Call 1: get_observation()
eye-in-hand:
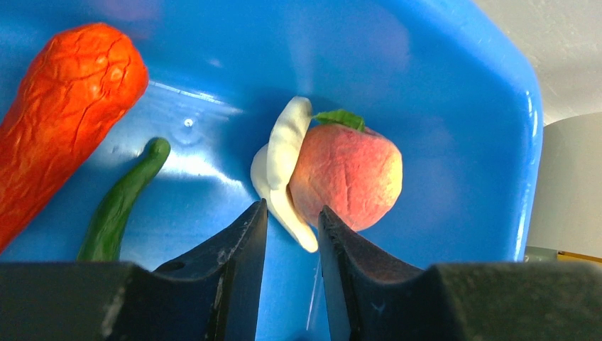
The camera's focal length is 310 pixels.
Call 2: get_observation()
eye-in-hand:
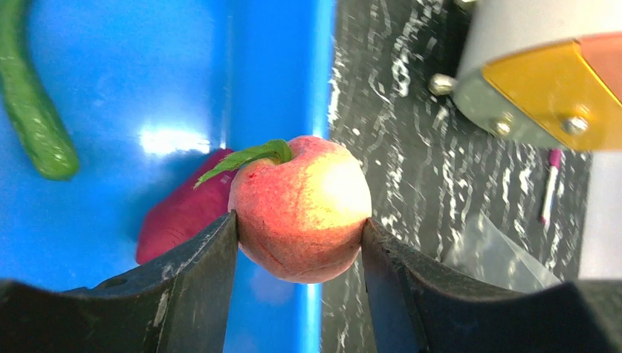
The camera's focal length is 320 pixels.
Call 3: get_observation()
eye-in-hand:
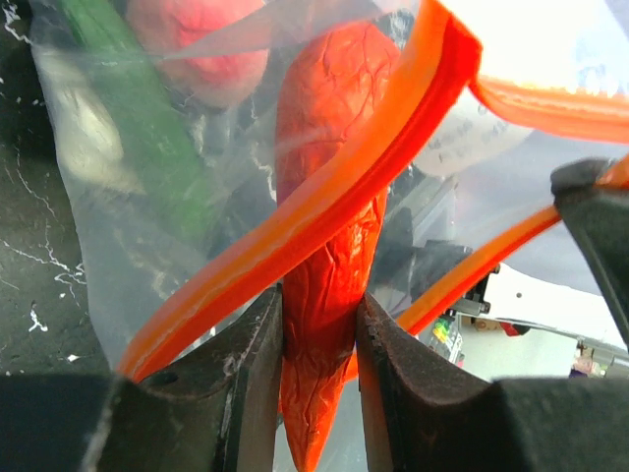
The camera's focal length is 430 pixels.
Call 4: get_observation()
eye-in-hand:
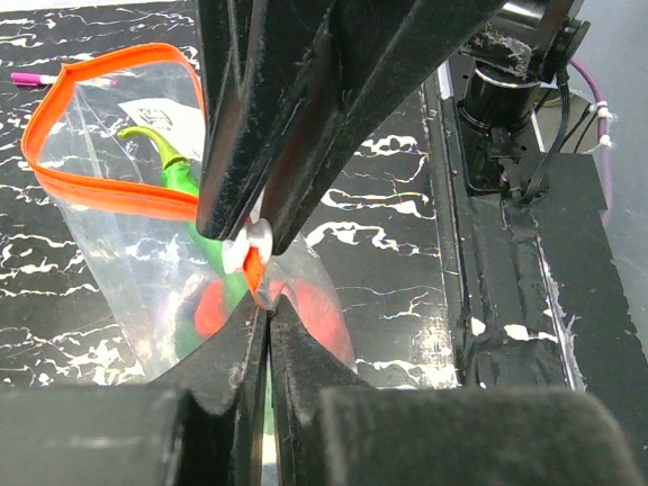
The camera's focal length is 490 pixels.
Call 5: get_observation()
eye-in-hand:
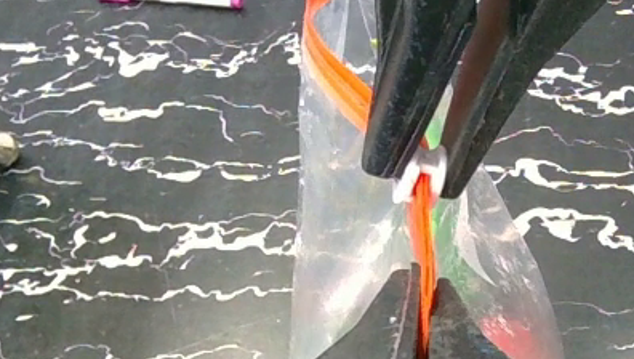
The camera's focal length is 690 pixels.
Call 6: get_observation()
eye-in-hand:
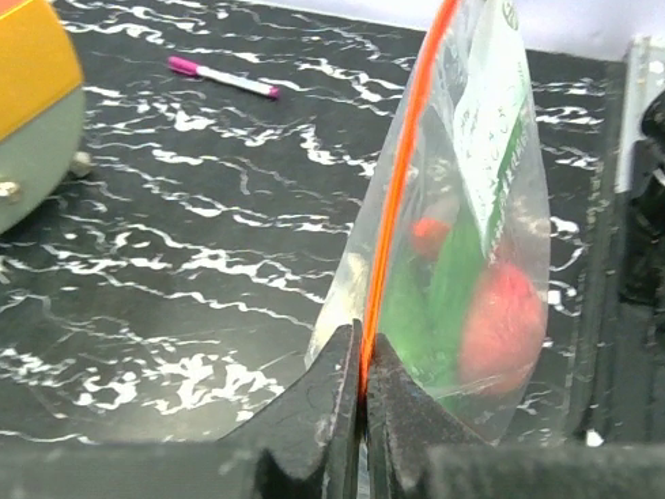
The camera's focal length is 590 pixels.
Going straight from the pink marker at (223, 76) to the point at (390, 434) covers 64 cm.
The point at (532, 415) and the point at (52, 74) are 46 cm apart.
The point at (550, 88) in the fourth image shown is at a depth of 49 cm.
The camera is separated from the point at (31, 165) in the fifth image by 54 cm.
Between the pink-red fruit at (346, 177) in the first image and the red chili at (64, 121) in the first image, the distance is 13 cm.
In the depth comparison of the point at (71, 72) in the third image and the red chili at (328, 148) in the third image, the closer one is the red chili at (328, 148) in the third image.
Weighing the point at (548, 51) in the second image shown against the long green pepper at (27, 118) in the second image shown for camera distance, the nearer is the long green pepper at (27, 118) in the second image shown.
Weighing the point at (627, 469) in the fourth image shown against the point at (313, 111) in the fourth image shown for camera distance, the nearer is the point at (627, 469) in the fourth image shown.
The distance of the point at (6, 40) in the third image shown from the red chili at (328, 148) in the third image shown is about 20 cm.
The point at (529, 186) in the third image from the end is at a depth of 40 cm.
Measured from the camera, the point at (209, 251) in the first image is 9 cm away.
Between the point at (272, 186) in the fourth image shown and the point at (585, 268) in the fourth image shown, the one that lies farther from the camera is the point at (585, 268) in the fourth image shown.
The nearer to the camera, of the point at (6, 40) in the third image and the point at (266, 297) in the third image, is the point at (266, 297) in the third image.
